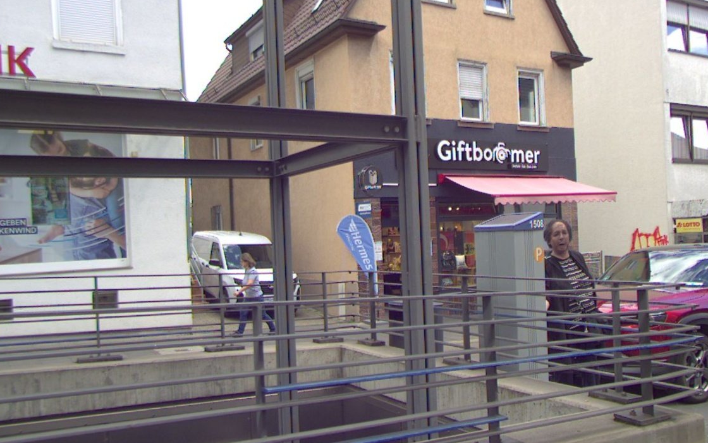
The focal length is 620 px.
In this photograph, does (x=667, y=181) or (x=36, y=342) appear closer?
(x=36, y=342)

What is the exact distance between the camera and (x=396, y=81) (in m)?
3.08

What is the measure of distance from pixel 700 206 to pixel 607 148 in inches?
144

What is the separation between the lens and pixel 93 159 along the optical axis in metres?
3.94

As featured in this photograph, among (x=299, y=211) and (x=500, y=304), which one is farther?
(x=299, y=211)

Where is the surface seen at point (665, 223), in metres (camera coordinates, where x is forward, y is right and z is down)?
(20.03, 9.91, 0.09)

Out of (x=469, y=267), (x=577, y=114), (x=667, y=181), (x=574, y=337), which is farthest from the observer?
(x=577, y=114)

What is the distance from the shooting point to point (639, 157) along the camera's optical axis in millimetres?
20624

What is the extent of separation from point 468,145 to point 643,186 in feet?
27.4

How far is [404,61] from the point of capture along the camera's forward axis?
3.13 meters

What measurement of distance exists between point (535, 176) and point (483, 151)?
1.55 m

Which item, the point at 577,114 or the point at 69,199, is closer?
the point at 69,199

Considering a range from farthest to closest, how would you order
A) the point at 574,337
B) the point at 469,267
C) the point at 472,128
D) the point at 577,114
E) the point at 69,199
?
the point at 577,114 > the point at 472,128 > the point at 69,199 > the point at 574,337 > the point at 469,267

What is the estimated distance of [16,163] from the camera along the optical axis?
370 cm

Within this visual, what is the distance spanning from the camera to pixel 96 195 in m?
11.1

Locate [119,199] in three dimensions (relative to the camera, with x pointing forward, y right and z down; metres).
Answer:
(11.32, -4.31, -0.38)

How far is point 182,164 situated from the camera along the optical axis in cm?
425

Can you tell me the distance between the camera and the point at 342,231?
13832 mm

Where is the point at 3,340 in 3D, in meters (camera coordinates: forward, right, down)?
(9.78, -5.60, 1.82)

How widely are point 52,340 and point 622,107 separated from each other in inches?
732

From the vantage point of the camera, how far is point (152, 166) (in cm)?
414

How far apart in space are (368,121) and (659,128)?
19.6 meters

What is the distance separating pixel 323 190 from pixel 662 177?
38.5ft
